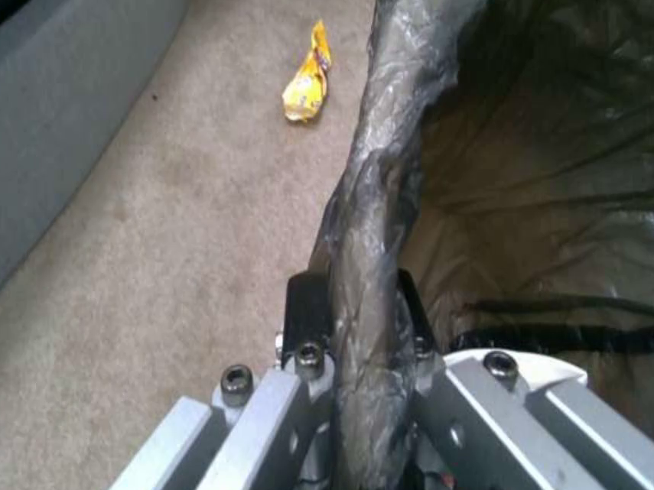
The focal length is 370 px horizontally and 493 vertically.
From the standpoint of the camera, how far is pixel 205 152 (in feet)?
2.07

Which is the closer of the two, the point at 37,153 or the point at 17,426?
the point at 17,426

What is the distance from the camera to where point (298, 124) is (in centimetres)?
67.2

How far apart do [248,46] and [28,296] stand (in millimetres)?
526

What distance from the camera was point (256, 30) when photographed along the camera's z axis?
799 millimetres

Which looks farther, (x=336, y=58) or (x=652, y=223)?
(x=336, y=58)

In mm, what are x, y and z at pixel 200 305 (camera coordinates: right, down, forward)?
(-171, 61, 492)

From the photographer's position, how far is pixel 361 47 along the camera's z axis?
2.575 feet

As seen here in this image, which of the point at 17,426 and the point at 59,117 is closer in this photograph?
the point at 17,426

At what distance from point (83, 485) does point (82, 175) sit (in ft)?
1.18

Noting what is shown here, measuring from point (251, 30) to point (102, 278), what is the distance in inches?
19.90

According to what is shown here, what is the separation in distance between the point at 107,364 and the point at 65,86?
29.7cm

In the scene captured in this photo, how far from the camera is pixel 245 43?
0.78 metres

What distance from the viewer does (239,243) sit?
0.54m

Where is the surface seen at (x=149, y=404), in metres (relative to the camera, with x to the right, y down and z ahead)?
(-0.209, 0.140, 0.426)

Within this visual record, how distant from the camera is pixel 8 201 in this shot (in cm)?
44.8

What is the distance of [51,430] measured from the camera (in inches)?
15.89

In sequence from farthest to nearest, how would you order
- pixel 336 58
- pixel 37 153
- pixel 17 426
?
pixel 336 58, pixel 37 153, pixel 17 426

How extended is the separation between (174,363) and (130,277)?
0.416 feet

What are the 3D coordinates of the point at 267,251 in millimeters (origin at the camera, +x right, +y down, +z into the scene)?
(-87, 8, 539)

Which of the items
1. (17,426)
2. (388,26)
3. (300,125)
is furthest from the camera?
(300,125)

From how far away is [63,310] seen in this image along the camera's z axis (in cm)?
47.4

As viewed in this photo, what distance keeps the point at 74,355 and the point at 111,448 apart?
110 mm
